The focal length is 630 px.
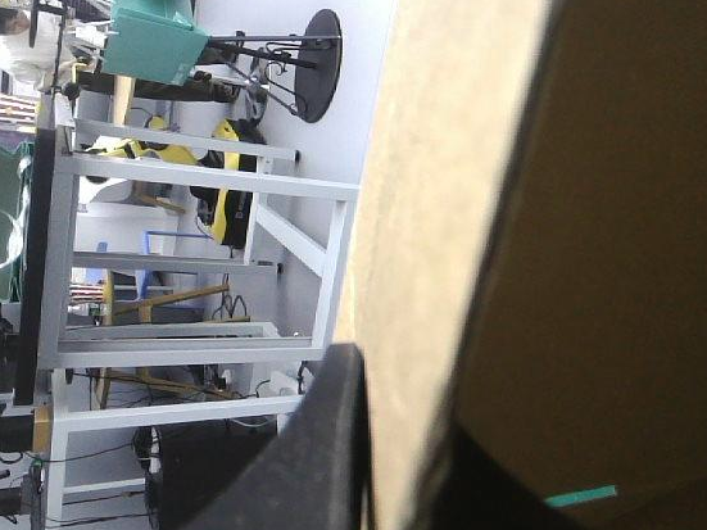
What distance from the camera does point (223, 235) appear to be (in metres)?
3.769

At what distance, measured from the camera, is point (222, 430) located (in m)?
2.403

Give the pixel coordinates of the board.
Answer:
(626, 204)

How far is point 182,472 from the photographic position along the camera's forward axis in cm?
230.0

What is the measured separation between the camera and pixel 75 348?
2125 mm

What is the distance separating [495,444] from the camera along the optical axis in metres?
0.212

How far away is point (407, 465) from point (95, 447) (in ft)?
8.423

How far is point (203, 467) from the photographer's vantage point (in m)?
2.335

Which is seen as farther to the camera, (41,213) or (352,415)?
(41,213)

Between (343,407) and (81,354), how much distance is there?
7.268 feet

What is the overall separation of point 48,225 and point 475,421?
1992 mm

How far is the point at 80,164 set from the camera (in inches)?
77.02

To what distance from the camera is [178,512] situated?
226.3 centimetres

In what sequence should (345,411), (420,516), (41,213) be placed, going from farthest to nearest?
1. (41,213)
2. (345,411)
3. (420,516)

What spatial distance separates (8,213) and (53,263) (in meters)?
0.210

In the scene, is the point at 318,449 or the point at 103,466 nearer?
the point at 318,449

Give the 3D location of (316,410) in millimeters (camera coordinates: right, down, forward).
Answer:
(-5, 21, 92)

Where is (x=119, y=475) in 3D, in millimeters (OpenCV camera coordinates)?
(-846, 761, 2395)
